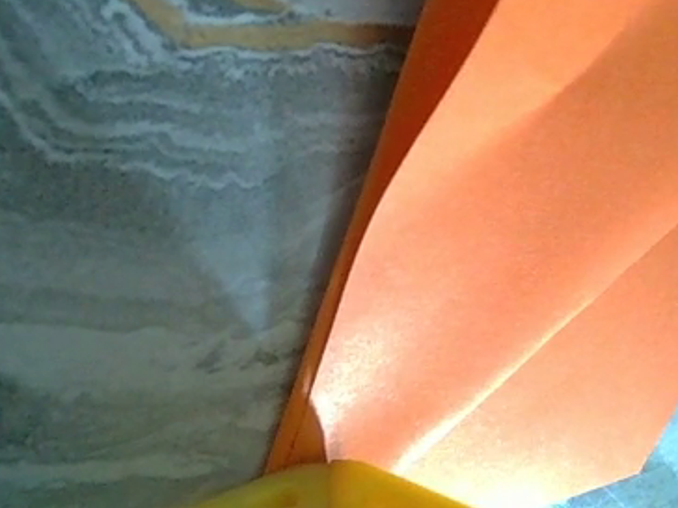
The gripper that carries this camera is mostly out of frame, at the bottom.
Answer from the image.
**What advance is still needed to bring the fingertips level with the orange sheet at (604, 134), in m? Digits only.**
0.013

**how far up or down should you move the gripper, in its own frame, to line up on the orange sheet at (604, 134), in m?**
0.045 up

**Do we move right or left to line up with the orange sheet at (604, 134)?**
right

